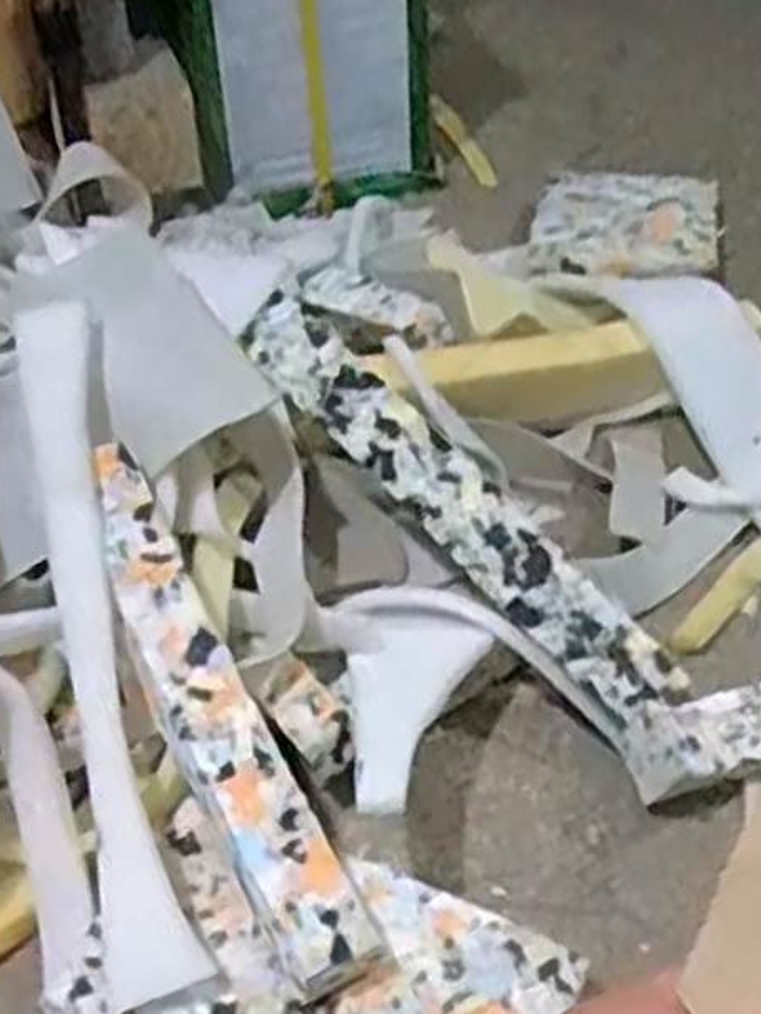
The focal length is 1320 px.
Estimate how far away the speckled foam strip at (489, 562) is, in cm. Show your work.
Edge pixels: (268, 299), (705, 780)
Real size ≈ 38.0 cm
Size in pixels = √((705 − 268)² + (780 − 299)²) = 650 px
Distance from the camera = focal length × real size ÷ size in pixels = 1320 × 38.0 ÷ 650 = 77.2 cm
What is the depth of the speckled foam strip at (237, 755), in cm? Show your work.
Edge pixels: (94, 451), (359, 977)
Real size ≈ 29.0 cm
Size in pixels = √((359 − 94)² + (977 − 451)²) = 589 px
Distance from the camera = focal length × real size ÷ size in pixels = 1320 × 29.0 ÷ 589 = 65.0 cm
